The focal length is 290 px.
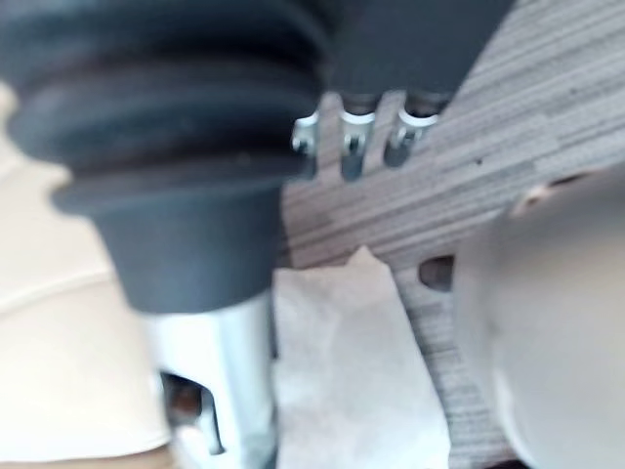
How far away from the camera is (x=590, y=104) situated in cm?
45.5

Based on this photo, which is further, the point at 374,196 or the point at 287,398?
the point at 374,196

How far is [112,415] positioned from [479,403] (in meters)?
0.515

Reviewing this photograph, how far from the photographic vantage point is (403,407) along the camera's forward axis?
0.383m

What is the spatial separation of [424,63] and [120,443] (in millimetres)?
404

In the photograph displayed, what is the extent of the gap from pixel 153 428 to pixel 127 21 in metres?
0.373

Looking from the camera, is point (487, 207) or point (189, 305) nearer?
point (189, 305)

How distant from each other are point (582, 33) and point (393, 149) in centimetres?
62.3

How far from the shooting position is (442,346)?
1.638ft

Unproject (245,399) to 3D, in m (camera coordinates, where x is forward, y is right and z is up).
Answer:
(0.080, -0.016, -0.042)

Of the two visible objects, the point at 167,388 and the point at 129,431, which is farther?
the point at 129,431

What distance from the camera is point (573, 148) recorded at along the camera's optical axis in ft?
1.506

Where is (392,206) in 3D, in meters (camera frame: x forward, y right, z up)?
(0.563, 0.171, 0.073)

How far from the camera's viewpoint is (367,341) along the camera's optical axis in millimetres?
393

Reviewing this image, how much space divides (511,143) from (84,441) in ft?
2.377

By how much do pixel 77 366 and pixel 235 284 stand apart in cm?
37.2

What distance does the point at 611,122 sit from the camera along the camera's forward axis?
1.448ft

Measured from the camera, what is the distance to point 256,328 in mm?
73

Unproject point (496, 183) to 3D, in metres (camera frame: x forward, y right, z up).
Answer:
(0.497, 0.328, 0.104)

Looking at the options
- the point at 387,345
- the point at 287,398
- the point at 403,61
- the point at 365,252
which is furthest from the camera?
the point at 365,252

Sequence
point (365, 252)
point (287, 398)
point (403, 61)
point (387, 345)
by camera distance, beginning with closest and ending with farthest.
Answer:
point (403, 61), point (287, 398), point (387, 345), point (365, 252)

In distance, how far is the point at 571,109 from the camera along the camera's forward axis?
0.464 metres

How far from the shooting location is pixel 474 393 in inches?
18.59
